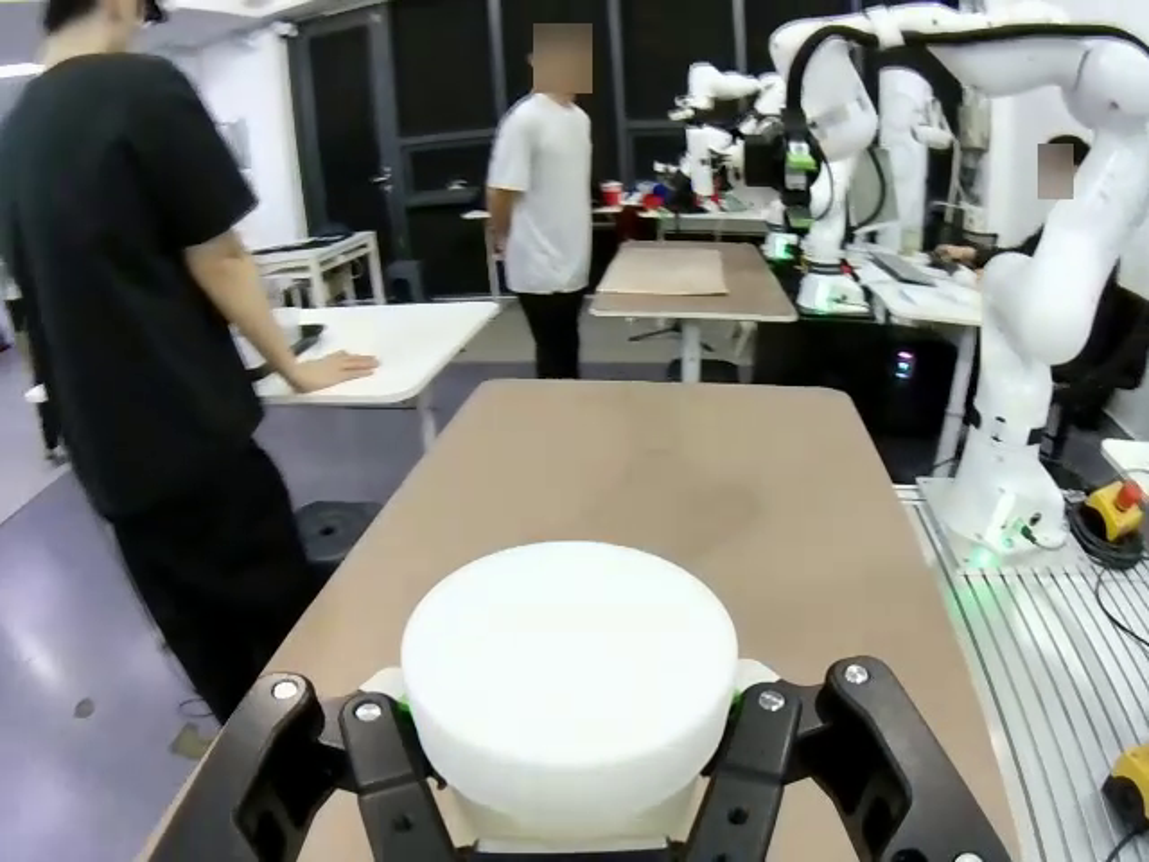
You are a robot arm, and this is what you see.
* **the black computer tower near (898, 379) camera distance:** 104.1 inches
